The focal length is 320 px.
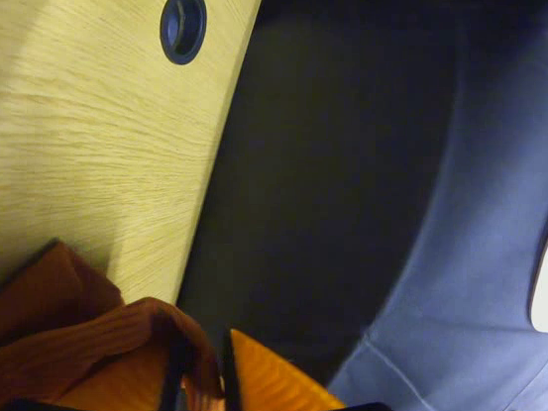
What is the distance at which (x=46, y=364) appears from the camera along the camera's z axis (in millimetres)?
76

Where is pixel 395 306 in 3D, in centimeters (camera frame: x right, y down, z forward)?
(10.5, 9.4, 24.1)

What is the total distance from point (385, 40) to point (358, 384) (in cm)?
36.7

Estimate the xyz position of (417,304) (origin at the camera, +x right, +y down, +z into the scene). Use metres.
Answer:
(0.126, 0.094, 0.240)

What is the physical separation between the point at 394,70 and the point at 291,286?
237mm

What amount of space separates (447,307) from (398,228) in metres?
0.095

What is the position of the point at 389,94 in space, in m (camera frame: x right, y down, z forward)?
(0.103, -0.105, 0.245)

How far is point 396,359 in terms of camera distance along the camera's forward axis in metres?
0.251

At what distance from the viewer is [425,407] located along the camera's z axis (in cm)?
25.4

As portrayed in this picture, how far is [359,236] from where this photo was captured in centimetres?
25.9

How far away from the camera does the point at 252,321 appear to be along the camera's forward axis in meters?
0.296

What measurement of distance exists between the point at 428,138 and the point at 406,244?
9.9cm

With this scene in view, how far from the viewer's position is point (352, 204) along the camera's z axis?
26.0cm

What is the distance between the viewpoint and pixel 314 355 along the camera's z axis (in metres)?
0.271

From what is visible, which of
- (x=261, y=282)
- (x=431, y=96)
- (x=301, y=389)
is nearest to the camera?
(x=301, y=389)

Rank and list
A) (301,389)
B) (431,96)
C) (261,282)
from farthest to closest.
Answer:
(261,282)
(431,96)
(301,389)

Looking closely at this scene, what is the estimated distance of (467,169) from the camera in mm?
227

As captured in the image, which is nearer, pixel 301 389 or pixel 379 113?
pixel 301 389

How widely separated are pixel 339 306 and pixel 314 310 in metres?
0.023

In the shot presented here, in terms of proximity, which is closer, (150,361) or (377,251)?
(150,361)

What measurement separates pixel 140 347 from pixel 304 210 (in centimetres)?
19.6

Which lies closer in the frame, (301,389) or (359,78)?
(301,389)

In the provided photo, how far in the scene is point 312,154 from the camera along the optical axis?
0.894ft
